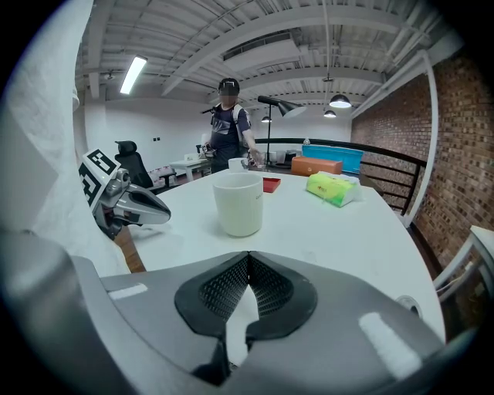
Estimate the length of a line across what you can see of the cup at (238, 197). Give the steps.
Physical span: about 12.4 cm
Edges: (238, 173), (238, 236)
Span in the image = 236 - 173 = 63 px
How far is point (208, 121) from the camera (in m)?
4.048
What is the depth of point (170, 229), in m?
0.227
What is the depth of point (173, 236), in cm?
20.7
